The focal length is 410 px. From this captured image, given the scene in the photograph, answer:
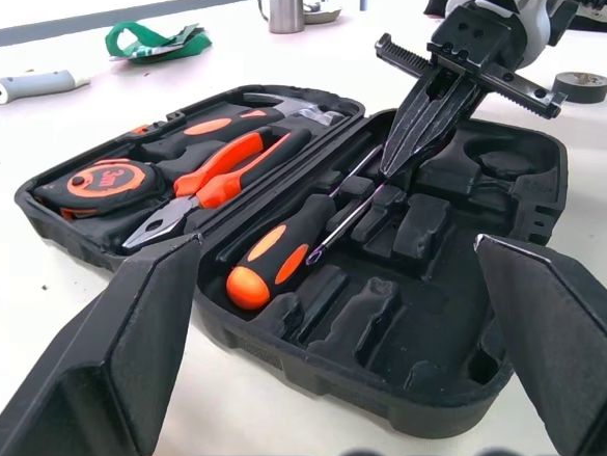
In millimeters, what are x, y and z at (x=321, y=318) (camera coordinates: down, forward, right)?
(40, 180, 8)

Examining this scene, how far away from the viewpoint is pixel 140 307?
0.068m

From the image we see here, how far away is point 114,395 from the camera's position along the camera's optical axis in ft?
0.199

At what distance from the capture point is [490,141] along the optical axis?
11.62 inches

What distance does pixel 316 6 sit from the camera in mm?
823

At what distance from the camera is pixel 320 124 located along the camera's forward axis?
0.320 m

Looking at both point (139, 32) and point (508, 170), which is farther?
point (139, 32)

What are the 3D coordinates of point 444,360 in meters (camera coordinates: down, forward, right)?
(0.053, 0.163, 0.056)

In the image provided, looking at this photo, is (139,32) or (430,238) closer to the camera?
(430,238)

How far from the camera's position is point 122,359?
62 millimetres

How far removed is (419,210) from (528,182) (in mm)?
78

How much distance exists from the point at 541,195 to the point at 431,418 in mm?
157

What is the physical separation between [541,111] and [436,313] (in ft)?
0.426

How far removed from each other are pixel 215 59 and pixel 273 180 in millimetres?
435

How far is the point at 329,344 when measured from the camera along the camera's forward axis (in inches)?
5.99

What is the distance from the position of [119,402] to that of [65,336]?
0.52 inches

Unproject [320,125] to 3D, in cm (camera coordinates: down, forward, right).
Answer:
(-8.0, 31.8, 1.3)

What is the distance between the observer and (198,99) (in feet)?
1.515

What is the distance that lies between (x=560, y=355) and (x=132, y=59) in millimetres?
653

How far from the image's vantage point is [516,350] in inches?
3.27

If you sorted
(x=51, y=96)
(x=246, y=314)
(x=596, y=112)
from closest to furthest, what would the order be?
1. (x=246, y=314)
2. (x=596, y=112)
3. (x=51, y=96)

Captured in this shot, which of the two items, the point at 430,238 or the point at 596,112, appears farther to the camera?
the point at 596,112

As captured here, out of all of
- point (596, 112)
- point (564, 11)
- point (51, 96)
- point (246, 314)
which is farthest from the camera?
point (51, 96)
